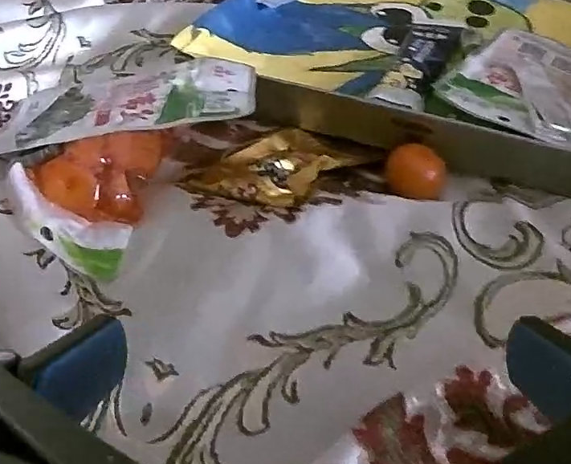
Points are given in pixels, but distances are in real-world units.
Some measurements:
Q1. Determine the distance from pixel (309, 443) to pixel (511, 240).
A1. 143 mm

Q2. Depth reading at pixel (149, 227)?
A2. 291 mm

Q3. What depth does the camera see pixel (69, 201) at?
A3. 291 mm

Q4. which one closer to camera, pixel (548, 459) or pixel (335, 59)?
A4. Pixel (548, 459)

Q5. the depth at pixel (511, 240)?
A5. 275 mm

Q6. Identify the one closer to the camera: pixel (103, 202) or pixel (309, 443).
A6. Pixel (309, 443)

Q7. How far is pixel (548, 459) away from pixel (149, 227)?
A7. 251 mm

